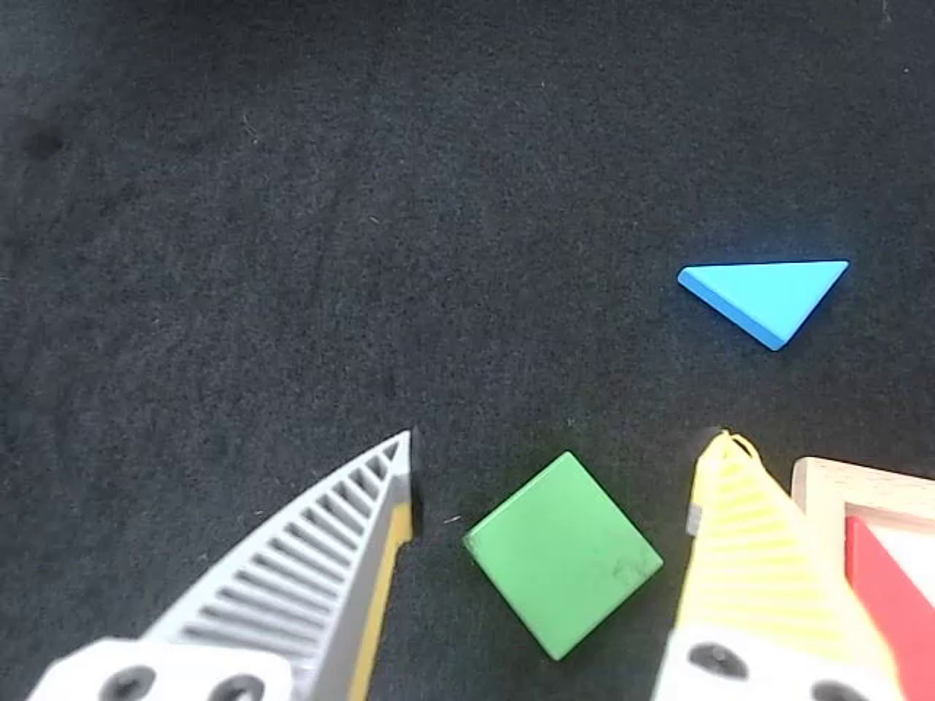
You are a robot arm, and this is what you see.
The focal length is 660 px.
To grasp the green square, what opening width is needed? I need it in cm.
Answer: 4 centimetres.
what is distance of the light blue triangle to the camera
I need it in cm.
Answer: 19 centimetres.
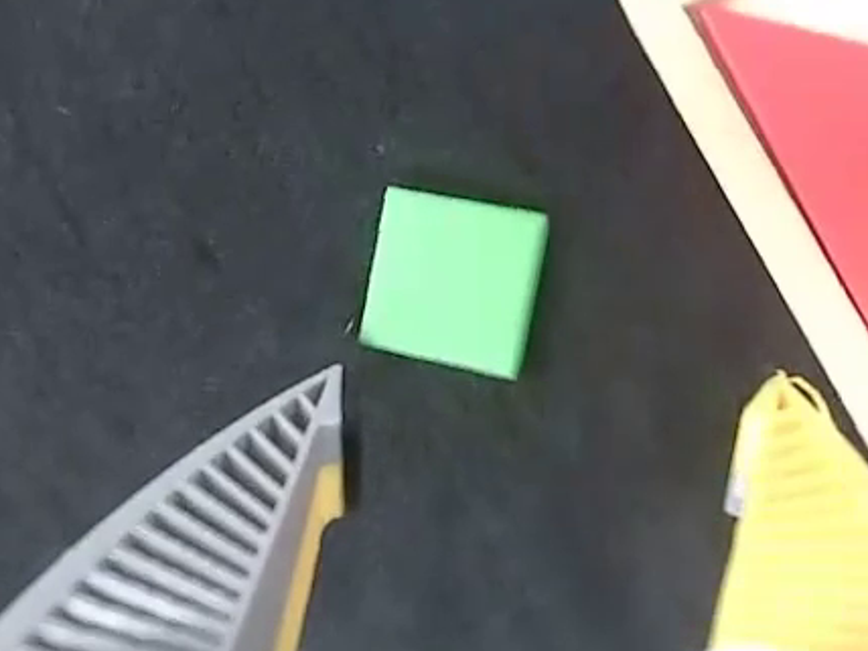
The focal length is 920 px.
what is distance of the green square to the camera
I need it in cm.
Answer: 19 centimetres.
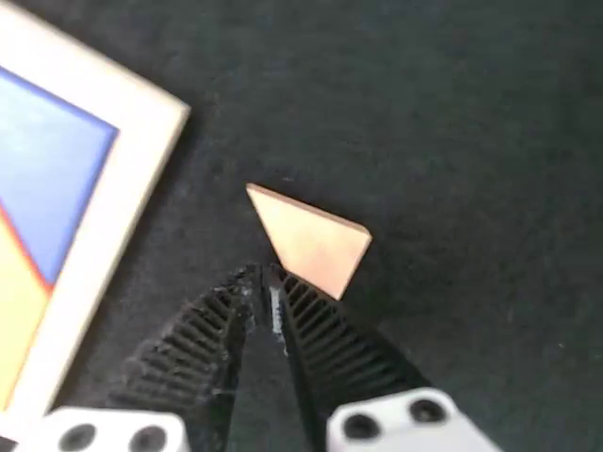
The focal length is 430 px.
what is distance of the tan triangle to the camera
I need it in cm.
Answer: 12 centimetres.
